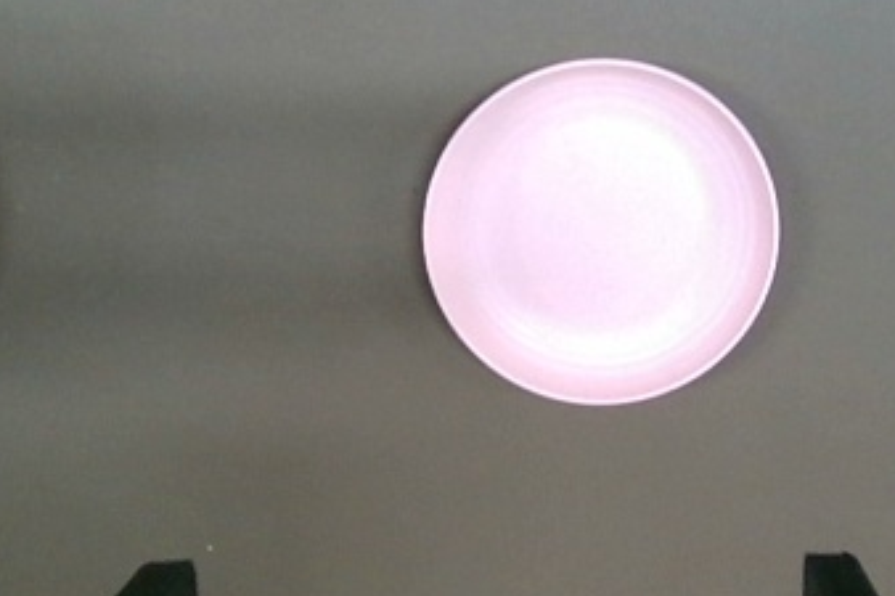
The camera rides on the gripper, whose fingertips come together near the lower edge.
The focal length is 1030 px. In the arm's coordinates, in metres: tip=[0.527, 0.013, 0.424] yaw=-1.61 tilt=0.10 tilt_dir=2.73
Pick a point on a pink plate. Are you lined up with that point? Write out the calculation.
Pink plate: at (602, 197)
Where the gripper would land: (570, 155)
Gap right in the image ~ 0.018 m
Gap up in the image ~ -0.024 m
Image right, in the arm's axes = (cos(yaw), sin(yaw)) = (cos(-1.61), sin(-1.61)) = (-0.039, -0.999)
Image up, in the arm's axes = (-sin(yaw), cos(yaw)) = (0.999, -0.039)
Move = gap right * image right + gap up * image up = 0.018 * (-0.039, -0.999) + (-0.024) * (0.999, -0.039) = (-0.025, -0.017) m
Target = tip + move = (0.527, 0.013) + (-0.025, -0.017) = (0.502, -0.004) m
Distance to move = sqrt((-0.025)**2 + (-0.017)**2) = 0.030 m
Lined up (within 0.02 m)? 0.030 >= 0.02, so no
